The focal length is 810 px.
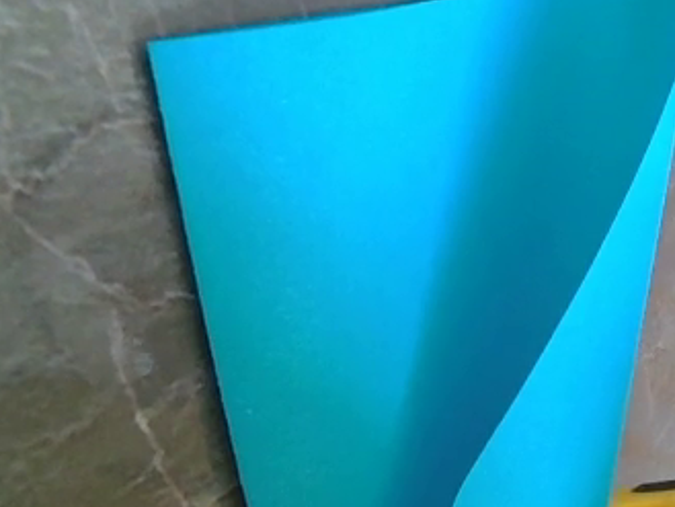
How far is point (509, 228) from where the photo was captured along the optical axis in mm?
99

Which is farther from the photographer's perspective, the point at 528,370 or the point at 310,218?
the point at 528,370

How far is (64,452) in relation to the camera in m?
0.07

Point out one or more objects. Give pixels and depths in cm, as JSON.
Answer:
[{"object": "plane", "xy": [394, 300], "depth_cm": 8.9}]

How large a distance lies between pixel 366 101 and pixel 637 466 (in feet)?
0.41

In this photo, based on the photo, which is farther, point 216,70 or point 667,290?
point 667,290

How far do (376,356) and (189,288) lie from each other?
0.078 feet

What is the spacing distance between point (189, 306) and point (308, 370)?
1.5 cm

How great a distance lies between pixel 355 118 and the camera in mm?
81

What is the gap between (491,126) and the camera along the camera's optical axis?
96 mm

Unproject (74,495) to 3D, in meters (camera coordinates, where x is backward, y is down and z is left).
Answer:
(-0.069, 0.020, 0.022)

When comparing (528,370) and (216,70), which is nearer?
(216,70)

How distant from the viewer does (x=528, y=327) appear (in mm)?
100

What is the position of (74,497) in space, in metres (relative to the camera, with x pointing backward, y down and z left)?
(-0.069, 0.020, 0.022)

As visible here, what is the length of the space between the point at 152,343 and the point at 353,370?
0.076 ft

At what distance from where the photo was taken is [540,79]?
0.10m

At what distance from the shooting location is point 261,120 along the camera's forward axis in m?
0.07

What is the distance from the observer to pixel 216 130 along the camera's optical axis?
0.232ft
